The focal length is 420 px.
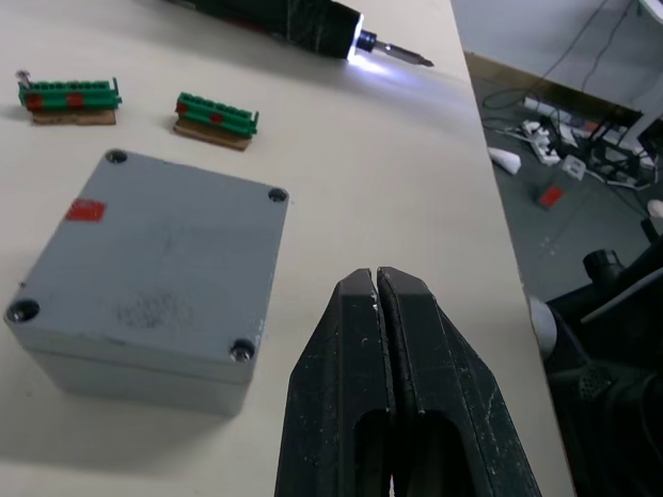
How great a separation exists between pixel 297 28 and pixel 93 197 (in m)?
0.217

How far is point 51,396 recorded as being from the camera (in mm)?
136

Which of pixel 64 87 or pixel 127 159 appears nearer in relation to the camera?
pixel 127 159

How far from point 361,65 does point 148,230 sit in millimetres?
238

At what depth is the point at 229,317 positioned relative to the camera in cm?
11.9

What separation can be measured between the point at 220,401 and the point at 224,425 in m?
0.013

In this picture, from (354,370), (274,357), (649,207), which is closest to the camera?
(354,370)

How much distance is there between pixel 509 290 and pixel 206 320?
168 millimetres

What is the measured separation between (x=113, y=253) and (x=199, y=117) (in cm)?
12.9

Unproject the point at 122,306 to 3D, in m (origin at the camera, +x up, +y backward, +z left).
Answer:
(-0.016, -0.114, 0.057)

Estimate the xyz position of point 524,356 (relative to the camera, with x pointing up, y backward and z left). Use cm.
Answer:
(-5.2, -20.0, -9.3)

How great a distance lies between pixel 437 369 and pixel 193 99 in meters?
0.213

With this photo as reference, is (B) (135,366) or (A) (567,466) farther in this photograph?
(A) (567,466)

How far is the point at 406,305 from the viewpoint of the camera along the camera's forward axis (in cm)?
7.3

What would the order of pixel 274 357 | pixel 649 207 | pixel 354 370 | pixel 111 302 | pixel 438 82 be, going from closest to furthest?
pixel 354 370
pixel 111 302
pixel 274 357
pixel 438 82
pixel 649 207

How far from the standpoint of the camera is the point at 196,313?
118 millimetres

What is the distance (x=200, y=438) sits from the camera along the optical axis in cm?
14.0

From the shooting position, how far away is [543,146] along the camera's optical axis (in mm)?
1330

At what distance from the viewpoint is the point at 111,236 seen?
126mm

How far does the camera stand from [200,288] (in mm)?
123

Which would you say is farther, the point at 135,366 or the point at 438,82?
the point at 438,82

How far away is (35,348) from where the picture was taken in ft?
0.374

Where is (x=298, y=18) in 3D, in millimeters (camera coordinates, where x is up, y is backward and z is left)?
(159, -289, 23)
